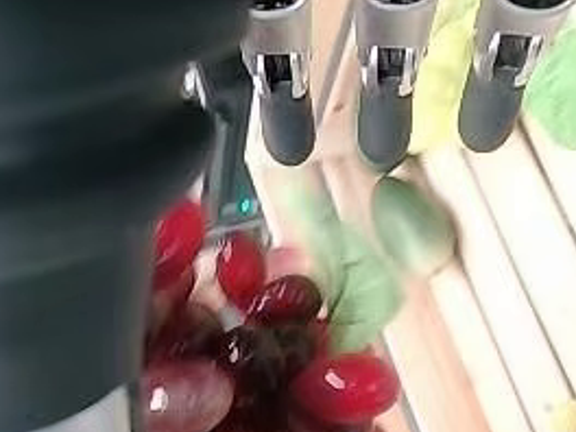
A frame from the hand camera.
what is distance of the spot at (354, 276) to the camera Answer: 0.194 meters, roughly.
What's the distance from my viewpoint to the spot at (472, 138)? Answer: Somewhere near 0.190 meters.
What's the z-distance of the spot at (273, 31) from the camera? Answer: The spot at (273, 31) sits about 0.164 meters away.
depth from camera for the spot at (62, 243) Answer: Around 0.056 meters.
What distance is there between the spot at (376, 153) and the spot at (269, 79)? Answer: My estimate is 0.043 meters.
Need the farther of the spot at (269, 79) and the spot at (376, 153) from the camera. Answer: The spot at (376, 153) sits farther back.
